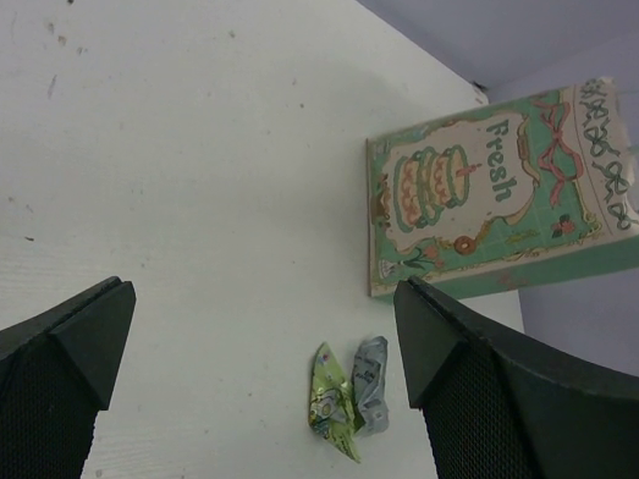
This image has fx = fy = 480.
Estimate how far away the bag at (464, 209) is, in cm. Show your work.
Physical size ≈ 25.9 cm
Opposite edges: (369, 233), (635, 168)
Apparent size = √((635 − 369)² + (233 − 168)²) = 274 px
Distance from the camera = focal length × physical size / apparent size = 480 × 25.9 / 274 = 45.4 cm
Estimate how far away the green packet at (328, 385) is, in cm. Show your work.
Physical size ≈ 9.4 cm
Opposite edges: (324, 343), (335, 447)
Apparent size = √((335 − 324)² + (447 − 343)²) = 105 px
Distance from the camera = focal length × physical size / apparent size = 480 × 9.4 / 105 = 43.0 cm
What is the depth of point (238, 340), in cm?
40.2
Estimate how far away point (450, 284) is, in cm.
48.8
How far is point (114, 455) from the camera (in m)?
0.314
